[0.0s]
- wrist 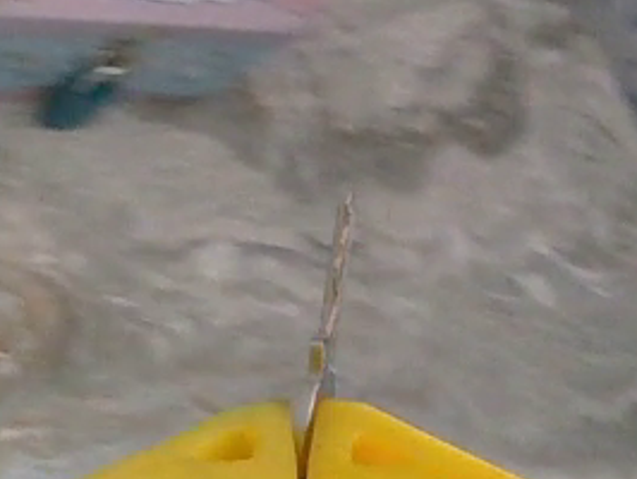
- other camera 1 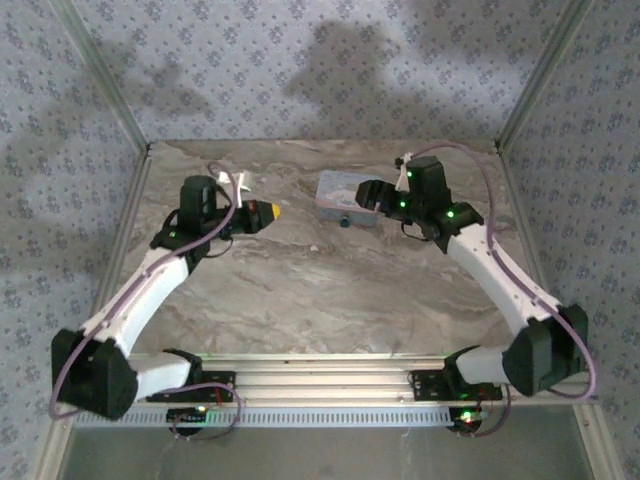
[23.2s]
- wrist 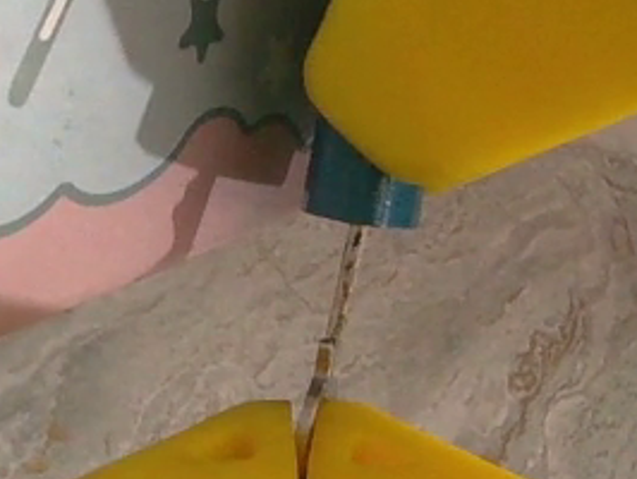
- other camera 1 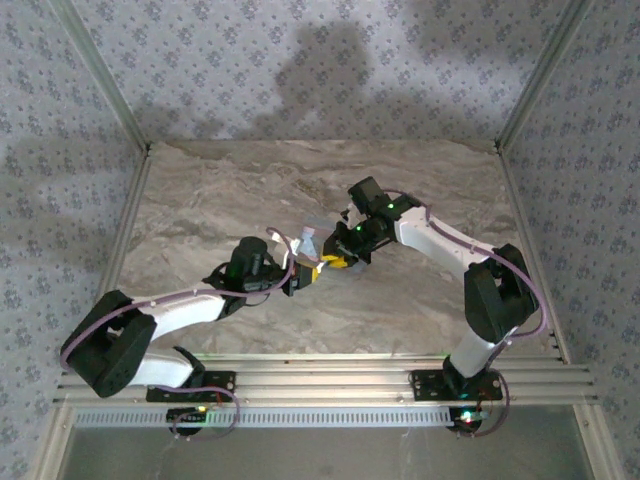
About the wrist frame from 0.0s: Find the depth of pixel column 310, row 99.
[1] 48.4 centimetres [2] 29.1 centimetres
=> 1
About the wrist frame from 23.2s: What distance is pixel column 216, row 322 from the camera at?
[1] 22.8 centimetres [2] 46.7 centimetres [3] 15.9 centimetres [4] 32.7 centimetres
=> 1
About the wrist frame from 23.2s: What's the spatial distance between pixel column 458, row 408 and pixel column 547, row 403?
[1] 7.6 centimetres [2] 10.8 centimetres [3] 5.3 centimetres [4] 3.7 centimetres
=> 4
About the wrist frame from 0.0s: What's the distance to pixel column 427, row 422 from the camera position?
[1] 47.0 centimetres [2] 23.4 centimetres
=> 1
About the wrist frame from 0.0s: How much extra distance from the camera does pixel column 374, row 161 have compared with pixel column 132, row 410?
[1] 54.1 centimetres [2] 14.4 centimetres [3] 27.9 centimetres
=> 2
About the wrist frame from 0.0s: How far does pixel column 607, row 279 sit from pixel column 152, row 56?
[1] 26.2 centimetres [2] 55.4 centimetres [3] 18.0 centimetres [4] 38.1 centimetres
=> 4
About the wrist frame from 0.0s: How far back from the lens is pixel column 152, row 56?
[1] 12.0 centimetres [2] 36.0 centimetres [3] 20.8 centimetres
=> 2
